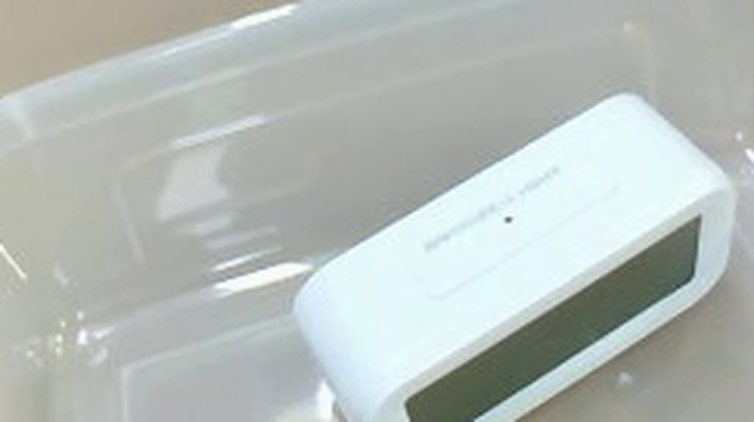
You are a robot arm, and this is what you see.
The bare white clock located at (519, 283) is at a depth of 12.6 inches.
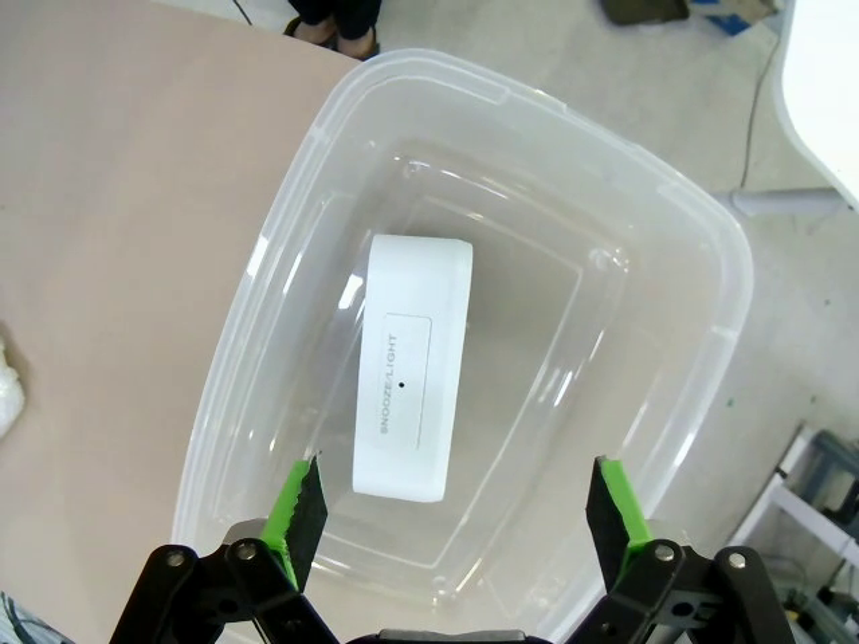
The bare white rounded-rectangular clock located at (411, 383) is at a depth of 8.9 inches.
